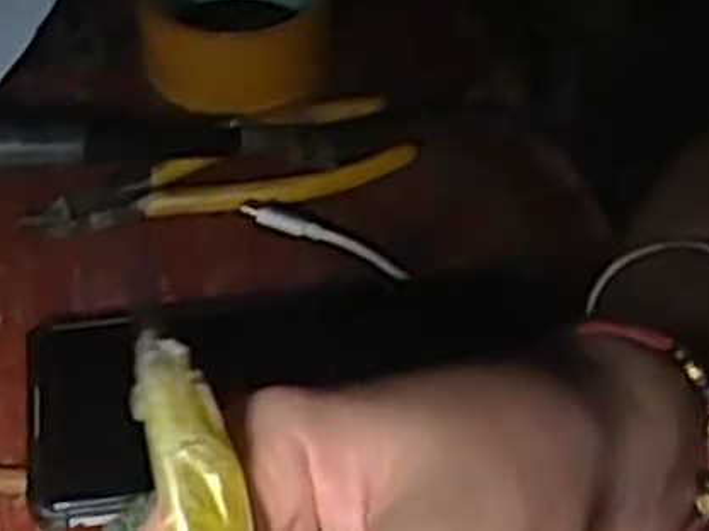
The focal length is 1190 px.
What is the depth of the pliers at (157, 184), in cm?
47.4
